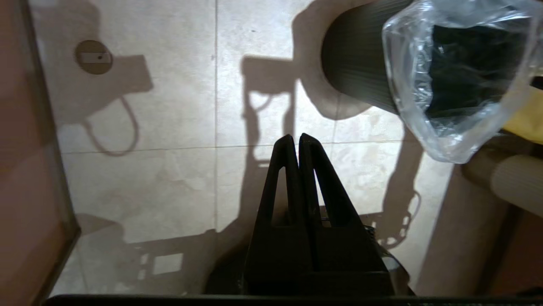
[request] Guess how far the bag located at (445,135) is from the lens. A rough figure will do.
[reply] Roughly 432 millimetres.
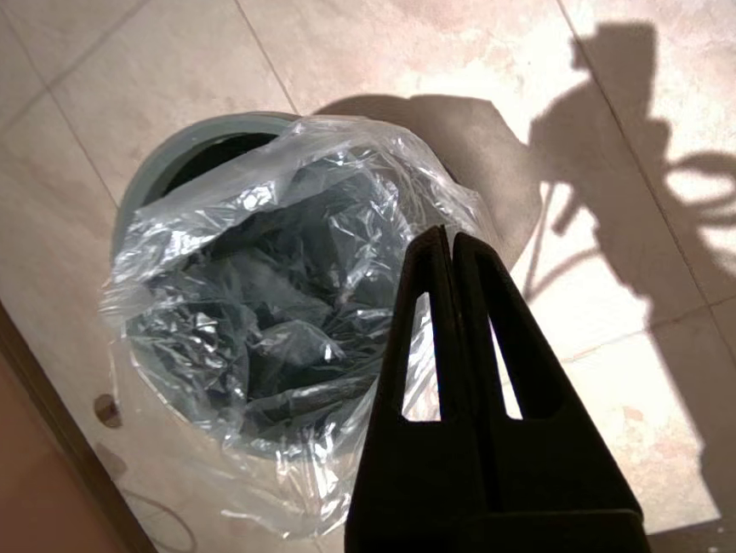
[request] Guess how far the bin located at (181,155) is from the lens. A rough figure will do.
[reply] Roughly 376 millimetres.
